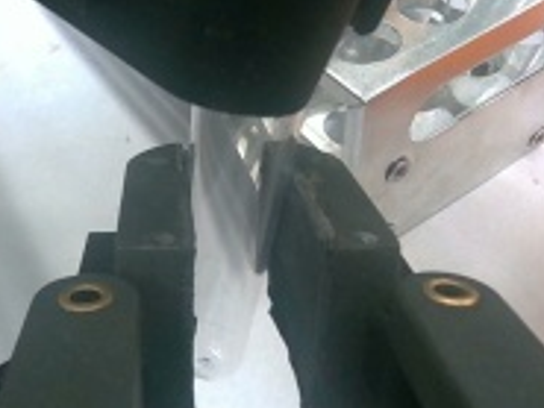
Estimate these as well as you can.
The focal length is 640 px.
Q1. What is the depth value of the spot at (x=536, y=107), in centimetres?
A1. about 22.2 cm

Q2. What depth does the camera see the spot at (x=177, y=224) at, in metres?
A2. about 0.083 m

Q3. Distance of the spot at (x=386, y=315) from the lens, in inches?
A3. about 3.1 in

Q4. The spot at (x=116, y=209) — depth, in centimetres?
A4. about 23.4 cm

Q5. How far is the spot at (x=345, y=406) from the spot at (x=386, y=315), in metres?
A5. about 0.014 m

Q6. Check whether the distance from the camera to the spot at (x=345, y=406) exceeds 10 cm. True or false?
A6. false

